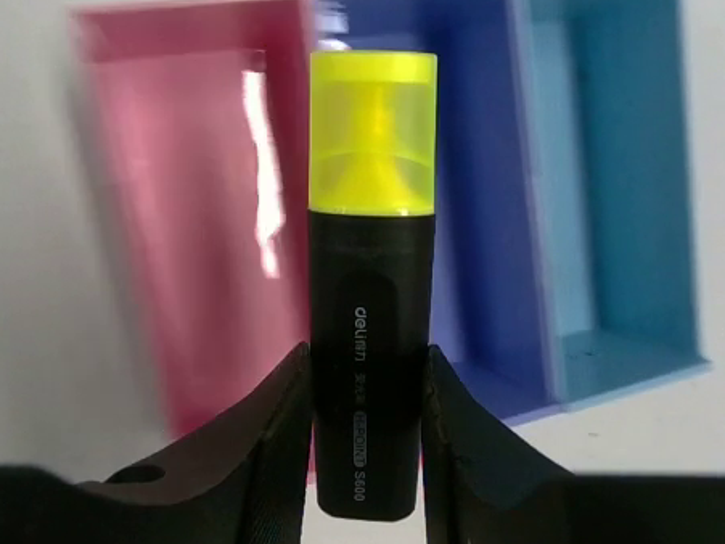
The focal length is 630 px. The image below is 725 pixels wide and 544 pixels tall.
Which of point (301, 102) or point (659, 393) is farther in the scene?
point (659, 393)

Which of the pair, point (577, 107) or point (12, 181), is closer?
point (12, 181)

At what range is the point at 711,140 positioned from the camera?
0.338 m

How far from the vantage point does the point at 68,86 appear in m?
0.257

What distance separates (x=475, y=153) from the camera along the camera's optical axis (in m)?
0.272

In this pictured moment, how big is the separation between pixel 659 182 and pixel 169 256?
21.5cm

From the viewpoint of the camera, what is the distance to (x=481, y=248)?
11.25 inches

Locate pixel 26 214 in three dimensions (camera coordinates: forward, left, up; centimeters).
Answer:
(25.9, 13.5, 2.3)

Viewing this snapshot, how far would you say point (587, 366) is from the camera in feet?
0.921

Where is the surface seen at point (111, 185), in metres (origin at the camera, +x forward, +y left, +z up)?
(0.265, 0.103, 0.035)

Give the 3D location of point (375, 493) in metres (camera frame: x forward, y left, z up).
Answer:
(0.136, -0.003, -0.048)

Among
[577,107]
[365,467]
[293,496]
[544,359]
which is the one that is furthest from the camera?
[577,107]

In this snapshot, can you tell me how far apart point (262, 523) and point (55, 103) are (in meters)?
0.225

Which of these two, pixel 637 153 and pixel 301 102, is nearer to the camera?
pixel 301 102

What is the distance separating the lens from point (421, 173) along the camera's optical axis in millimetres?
127

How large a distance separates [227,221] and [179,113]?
0.158 ft

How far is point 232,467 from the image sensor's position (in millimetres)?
78

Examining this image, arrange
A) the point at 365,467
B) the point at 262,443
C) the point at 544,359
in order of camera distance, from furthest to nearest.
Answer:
1. the point at 544,359
2. the point at 365,467
3. the point at 262,443

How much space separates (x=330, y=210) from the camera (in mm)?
126

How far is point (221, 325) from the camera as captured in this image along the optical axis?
0.281 meters

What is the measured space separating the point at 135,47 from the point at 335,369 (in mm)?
170

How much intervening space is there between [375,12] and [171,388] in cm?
17.9

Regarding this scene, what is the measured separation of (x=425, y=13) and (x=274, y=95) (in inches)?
2.79
